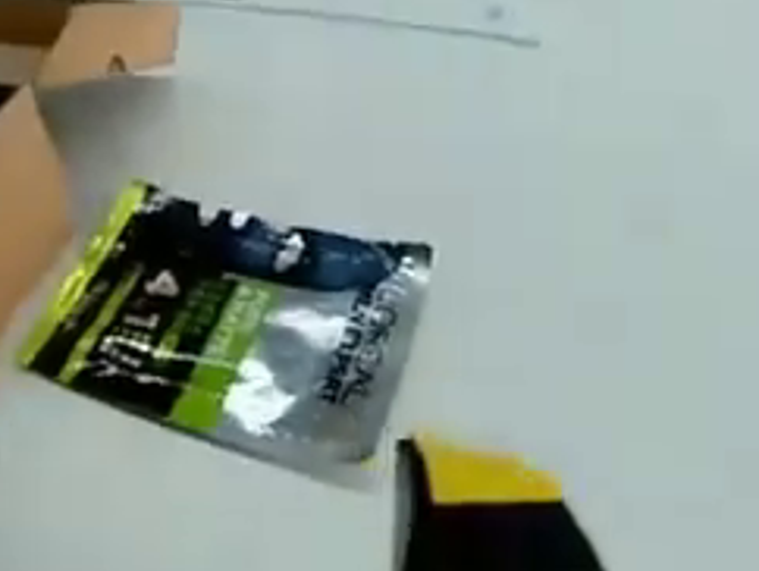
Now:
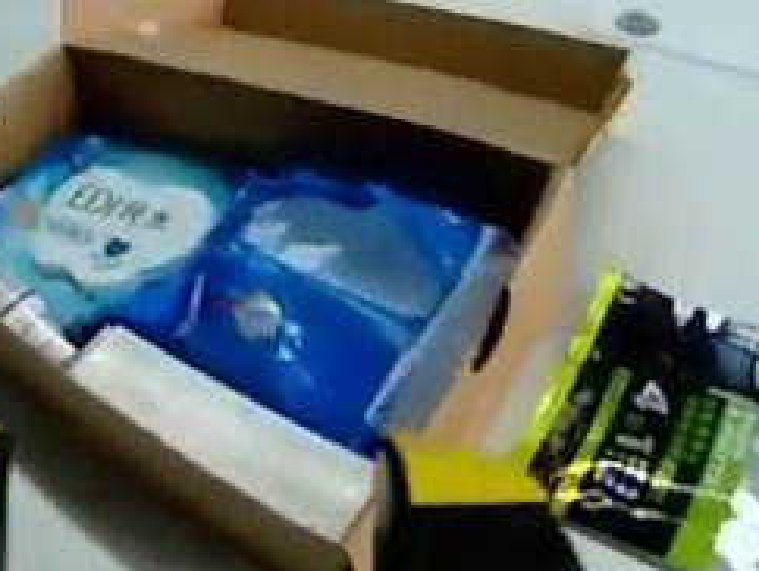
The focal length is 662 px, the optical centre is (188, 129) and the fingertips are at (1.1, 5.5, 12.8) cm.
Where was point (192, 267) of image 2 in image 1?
out of view
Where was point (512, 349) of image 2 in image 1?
out of view
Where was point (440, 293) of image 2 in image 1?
out of view
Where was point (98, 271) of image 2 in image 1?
out of view
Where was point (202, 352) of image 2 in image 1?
out of view
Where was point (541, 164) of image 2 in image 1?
[10, 89]
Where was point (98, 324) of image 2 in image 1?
out of view
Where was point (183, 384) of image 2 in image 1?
out of view
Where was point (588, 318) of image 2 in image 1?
[109, 223]
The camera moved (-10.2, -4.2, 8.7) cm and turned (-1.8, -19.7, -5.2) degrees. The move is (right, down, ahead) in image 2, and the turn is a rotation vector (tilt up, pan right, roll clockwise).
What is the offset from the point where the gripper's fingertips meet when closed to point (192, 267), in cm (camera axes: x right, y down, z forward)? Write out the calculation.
Same point in image 1: out of view, so can't triangulate
Depth ≈ 28.1 cm
Right of the camera = (x − centre x) × depth / focal length = (192 − 188) × 28.1 / 662 = 0.2 cm
Down from the camera = (y − centre y) × depth / focal length = (267 − 129) × 28.1 / 662 = 5.9 cm
From the fingertips = (right, down, depth) − fingertips = (0.2, 5.9, 28.1) − (1.1, 5.5, 12.8) = (-0.9, 0.4, 15.3) cm
Would closing now pinch that exact spot? no
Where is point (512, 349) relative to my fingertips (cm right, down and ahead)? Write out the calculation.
Same point in image 1: out of view, so can't triangulate
Depth ≈ 20.1 cm
Right of the camera ≈ 11.2 cm
Down from the camera ≈ 7.6 cm
From the fingertips = (right, down, depth) − fingertips = (11.2, 7.6, 20.1) − (1.1, 5.5, 12.8) = (10.1, 2.1, 7.3) cm
Would closing now pinch that exact spot? no
